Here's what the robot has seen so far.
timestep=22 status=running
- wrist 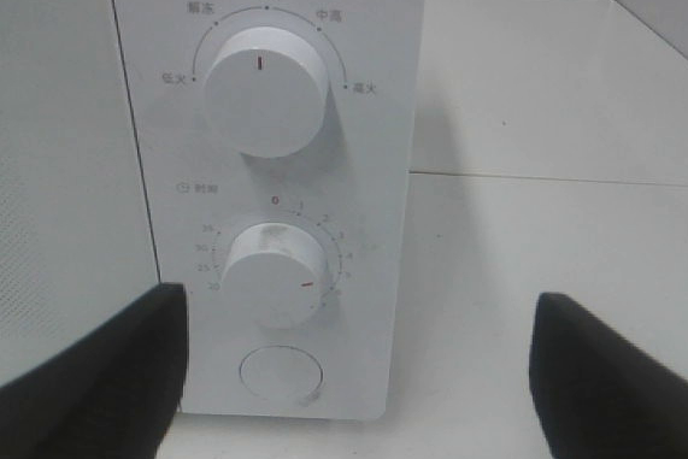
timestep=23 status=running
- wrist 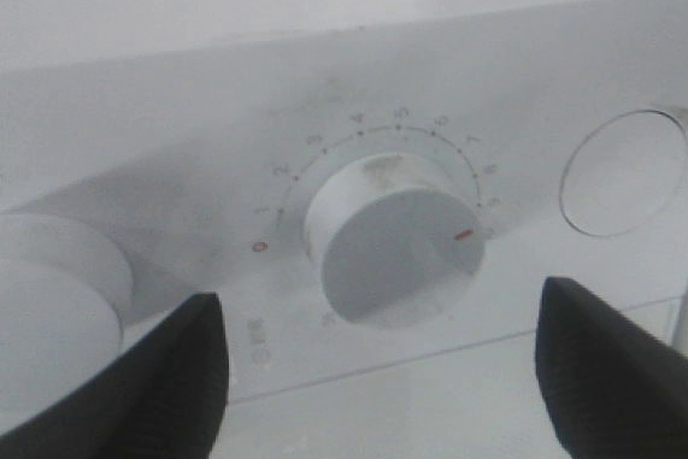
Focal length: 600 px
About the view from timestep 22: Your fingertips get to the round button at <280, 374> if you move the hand 3.5 cm to the left, 10.1 cm down and 11.1 cm forward.
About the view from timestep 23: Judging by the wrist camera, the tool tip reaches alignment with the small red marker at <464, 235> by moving up.
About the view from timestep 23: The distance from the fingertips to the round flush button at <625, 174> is 7.6 cm.
